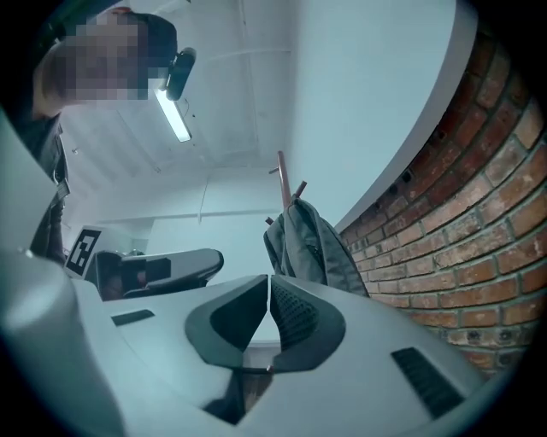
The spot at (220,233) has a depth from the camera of 1.752 m.
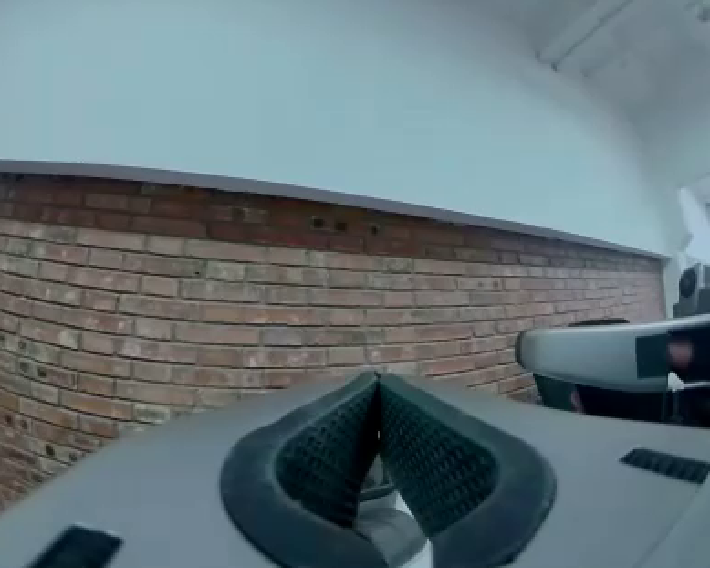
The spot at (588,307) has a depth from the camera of 1.291 m.
